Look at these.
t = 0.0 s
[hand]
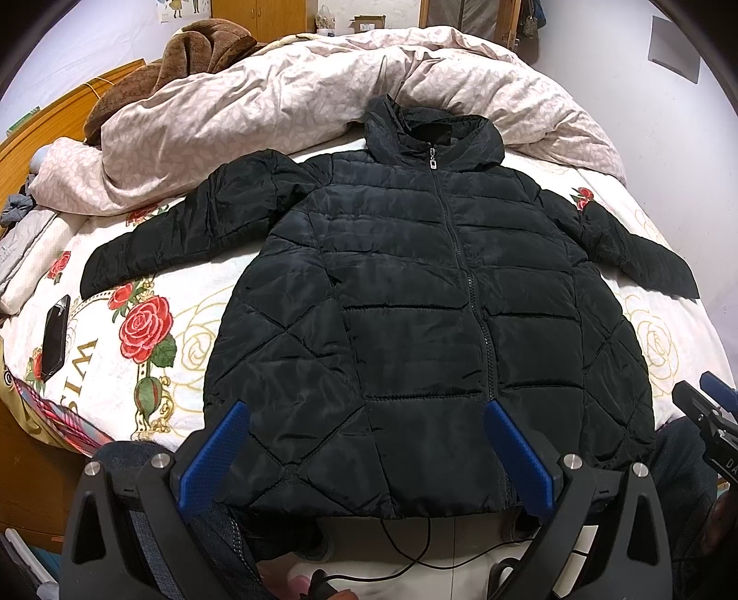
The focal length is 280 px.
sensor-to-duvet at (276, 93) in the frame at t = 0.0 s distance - 15.7 in.
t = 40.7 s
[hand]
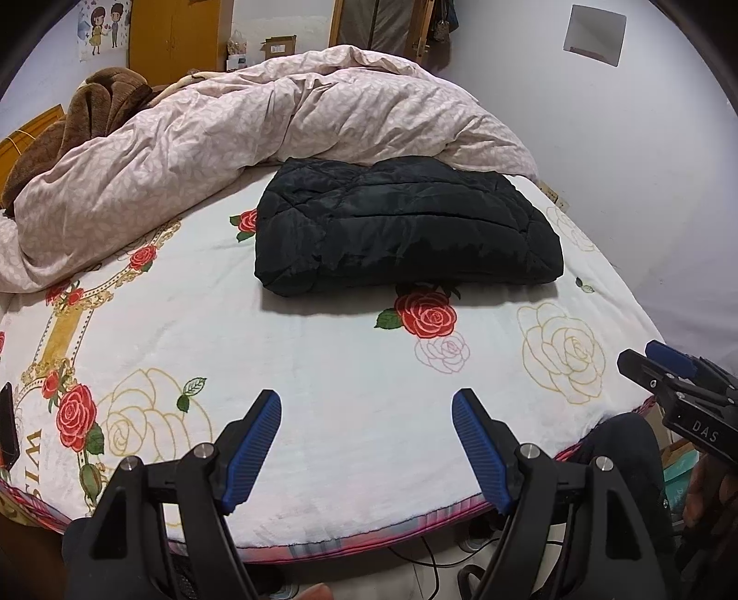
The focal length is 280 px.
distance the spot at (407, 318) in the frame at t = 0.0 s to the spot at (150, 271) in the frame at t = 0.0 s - 14.3 in.
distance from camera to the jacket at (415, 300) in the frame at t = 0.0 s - 10.6 in.
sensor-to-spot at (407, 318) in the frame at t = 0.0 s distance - 10.2 in.
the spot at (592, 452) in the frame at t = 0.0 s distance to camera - 7.4 in.
